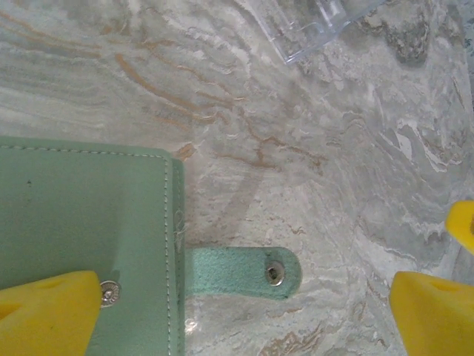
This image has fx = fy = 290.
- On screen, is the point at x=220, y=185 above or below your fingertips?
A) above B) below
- A
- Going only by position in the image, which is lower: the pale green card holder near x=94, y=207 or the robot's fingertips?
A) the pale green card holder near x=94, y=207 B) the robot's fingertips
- B
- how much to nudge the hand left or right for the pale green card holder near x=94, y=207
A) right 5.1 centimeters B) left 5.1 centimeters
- B
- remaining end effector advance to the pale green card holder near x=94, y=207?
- 1.4 centimeters.
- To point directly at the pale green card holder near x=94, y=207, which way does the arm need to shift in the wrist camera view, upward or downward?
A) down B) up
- B
